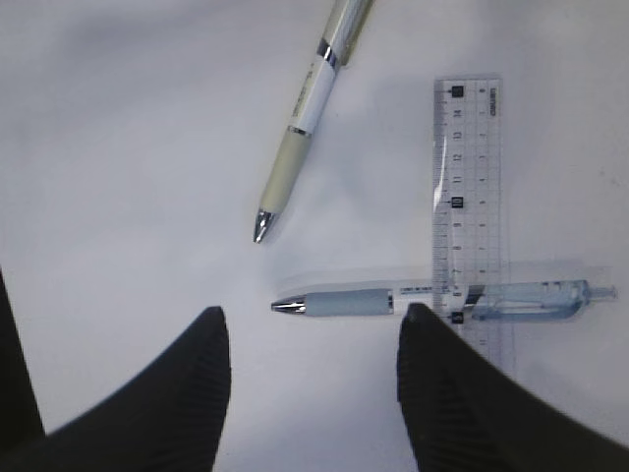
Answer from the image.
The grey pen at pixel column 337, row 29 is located 14.3 centimetres from the end effector's fingertips.
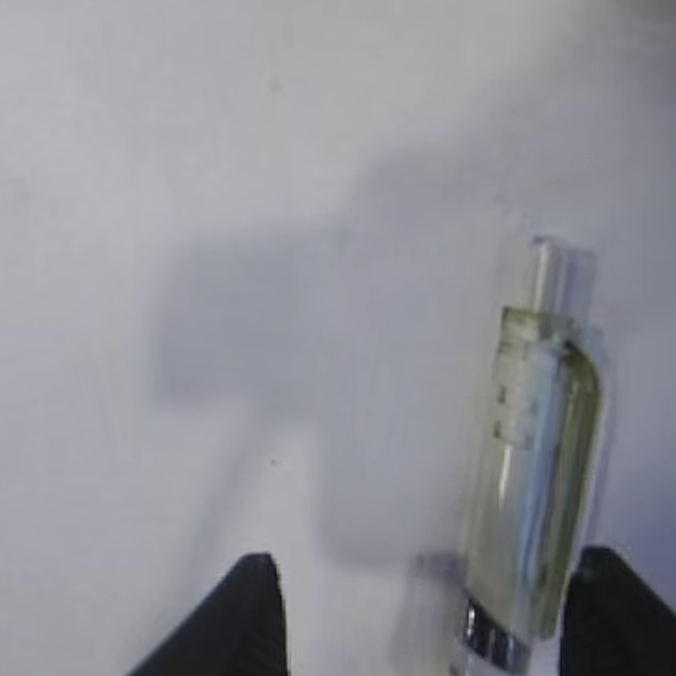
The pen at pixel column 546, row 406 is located 3.0 centimetres from the end effector's fingertips.
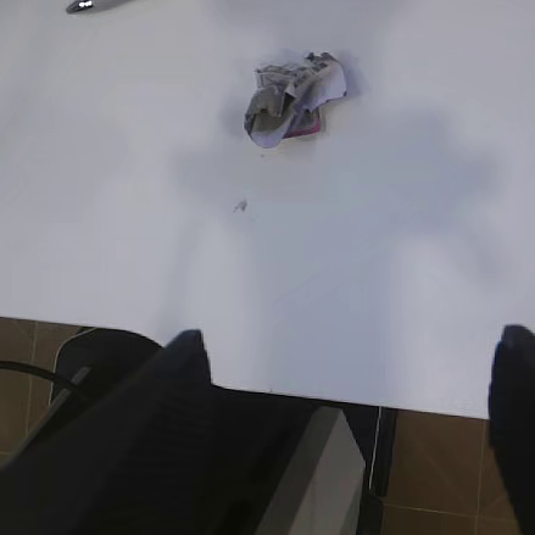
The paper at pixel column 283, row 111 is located 19.4 centimetres from the end effector's fingertips.
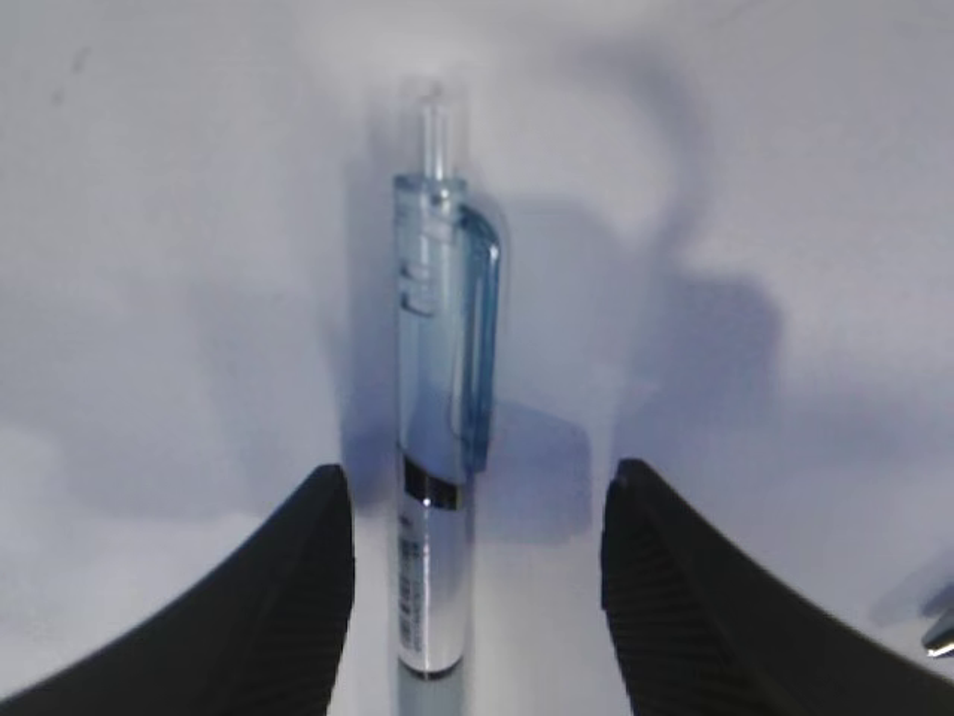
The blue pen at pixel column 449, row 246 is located 4.0 centimetres from the end effector's fingertips.
